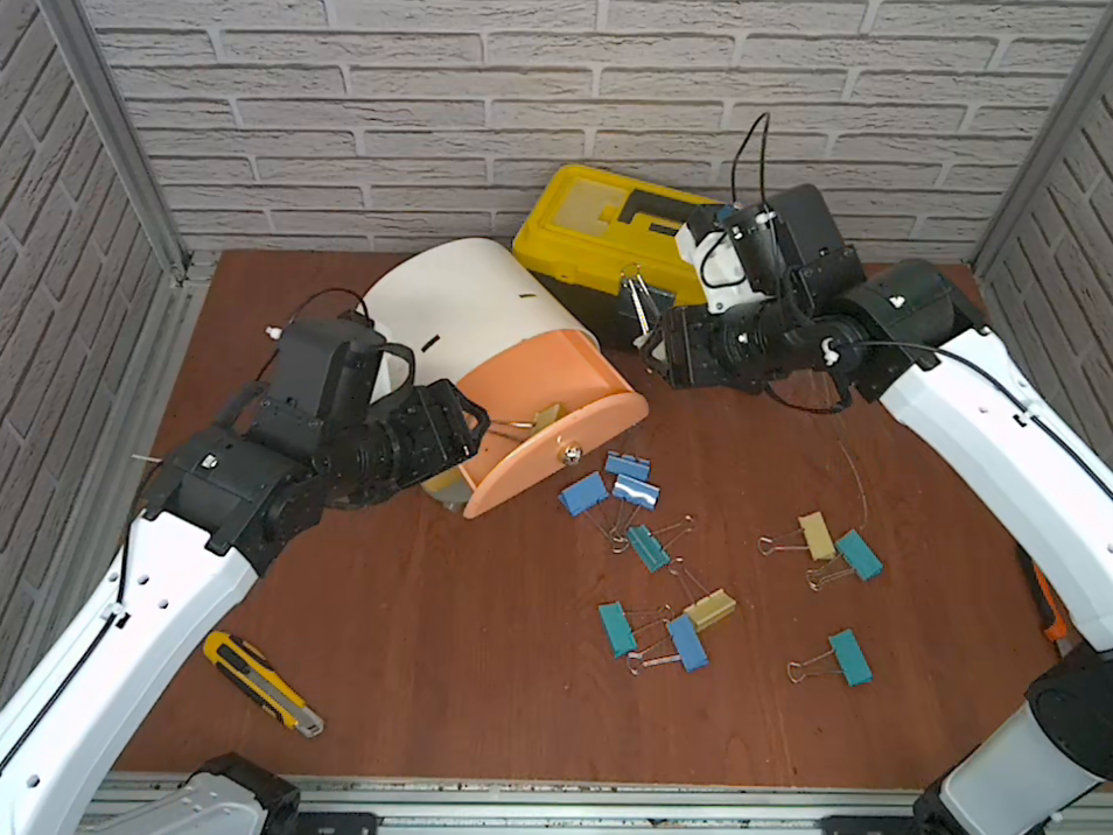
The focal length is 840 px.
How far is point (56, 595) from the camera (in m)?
0.963
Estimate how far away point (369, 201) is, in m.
1.190
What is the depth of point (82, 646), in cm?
43.1
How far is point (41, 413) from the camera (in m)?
0.938
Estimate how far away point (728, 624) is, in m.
0.898
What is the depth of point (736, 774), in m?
0.809
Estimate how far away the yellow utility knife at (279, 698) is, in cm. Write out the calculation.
Physical size ≈ 10.8 cm
Opposite edges: (241, 661), (317, 736)
Size in the image = √((317 − 241)² + (736 − 661)²) = 107 px
Distance = focal length × physical size / size in the image = 840 × 10.8 / 107 = 84.8 cm
